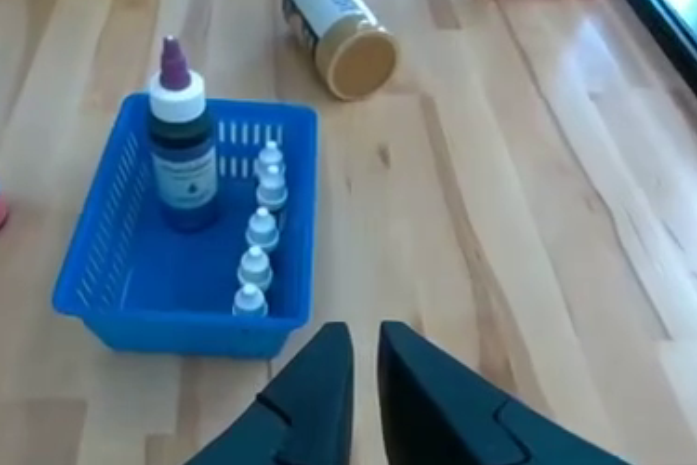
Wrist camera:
The estimated width of the small purple-tipped bottle at pixel <179, 118> is 32 millimetres.
Measured from the camera, the closer of the blue basket at pixel <145, 285> and the white-capped bottle at pixel <249, 304> is the white-capped bottle.
The estimated depth of the white cap at pixel <253, 265> from the camera is 301 millimetres.
